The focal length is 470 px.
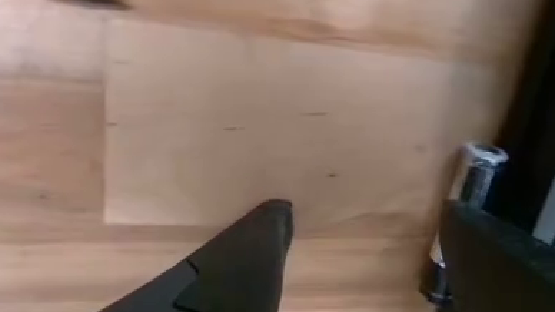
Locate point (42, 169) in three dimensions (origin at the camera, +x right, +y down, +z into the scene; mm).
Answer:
(-44, 2, 93)

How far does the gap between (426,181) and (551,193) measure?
2.8 cm

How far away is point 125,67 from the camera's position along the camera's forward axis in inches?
3.40

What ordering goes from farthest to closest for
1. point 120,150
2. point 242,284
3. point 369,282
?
point 369,282 > point 120,150 > point 242,284

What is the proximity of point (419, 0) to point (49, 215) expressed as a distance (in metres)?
0.085

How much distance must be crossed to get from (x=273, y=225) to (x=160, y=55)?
0.126 feet

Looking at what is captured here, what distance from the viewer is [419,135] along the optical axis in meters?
0.102

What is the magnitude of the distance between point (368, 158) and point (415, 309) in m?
0.052

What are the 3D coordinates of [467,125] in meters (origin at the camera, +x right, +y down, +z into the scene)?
(0.044, -0.007, 0.103)

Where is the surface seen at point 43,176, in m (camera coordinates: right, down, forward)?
(-0.044, 0.004, 0.093)

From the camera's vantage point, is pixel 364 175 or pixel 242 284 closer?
pixel 242 284

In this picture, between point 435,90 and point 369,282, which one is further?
point 369,282

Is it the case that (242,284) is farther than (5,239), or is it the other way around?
(5,239)

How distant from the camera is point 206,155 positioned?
0.096 m

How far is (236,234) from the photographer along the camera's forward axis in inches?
3.37

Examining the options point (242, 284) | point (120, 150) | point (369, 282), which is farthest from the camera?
point (369, 282)

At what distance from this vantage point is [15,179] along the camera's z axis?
9.3cm

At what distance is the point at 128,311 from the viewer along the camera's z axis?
0.060 metres

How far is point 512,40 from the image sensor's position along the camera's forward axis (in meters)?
0.095

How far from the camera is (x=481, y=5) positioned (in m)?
0.090

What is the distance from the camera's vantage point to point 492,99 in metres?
0.101

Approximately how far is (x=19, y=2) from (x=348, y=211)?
7.6 cm

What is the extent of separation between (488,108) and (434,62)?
0.019m
